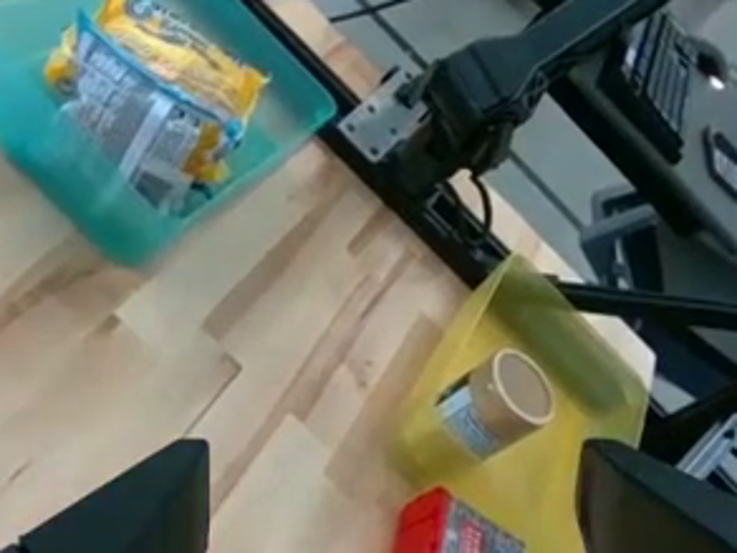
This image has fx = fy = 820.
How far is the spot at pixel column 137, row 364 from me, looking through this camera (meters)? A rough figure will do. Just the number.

0.51

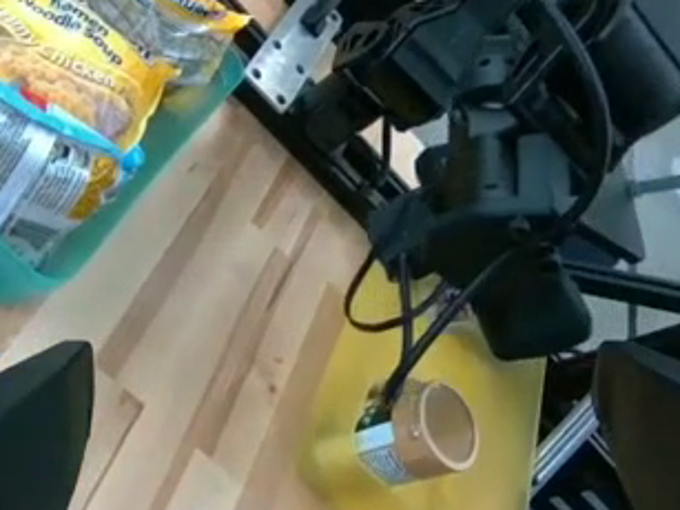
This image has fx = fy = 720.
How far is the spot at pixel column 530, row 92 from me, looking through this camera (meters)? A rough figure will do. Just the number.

0.38

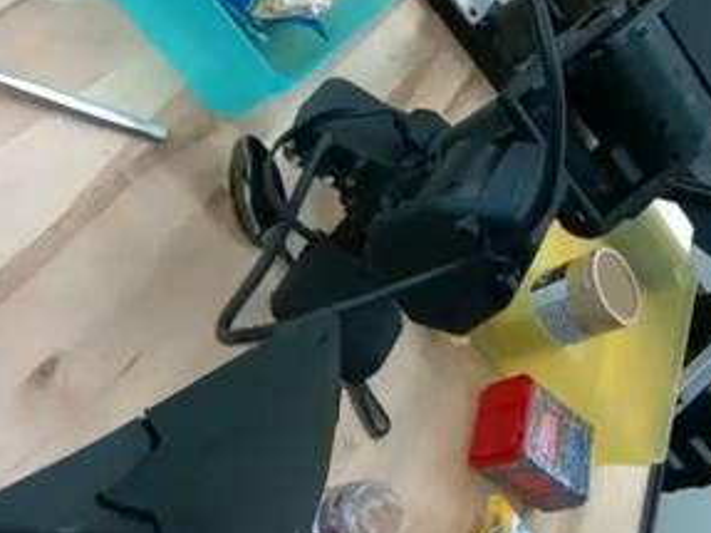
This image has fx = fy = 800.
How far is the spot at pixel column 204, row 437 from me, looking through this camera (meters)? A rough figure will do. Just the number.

0.07

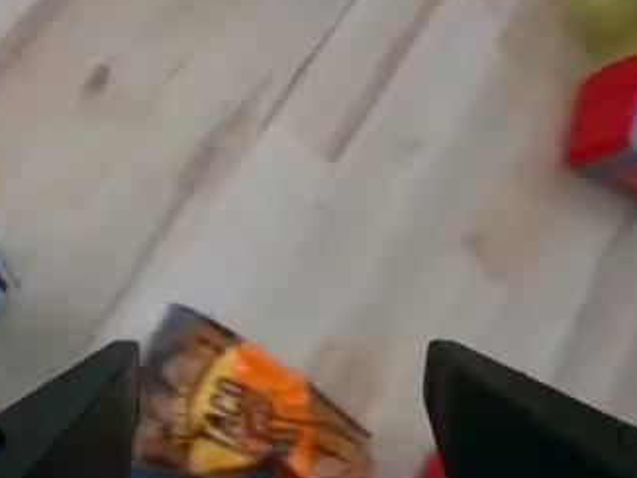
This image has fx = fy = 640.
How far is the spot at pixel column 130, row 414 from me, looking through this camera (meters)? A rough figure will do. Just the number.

0.09

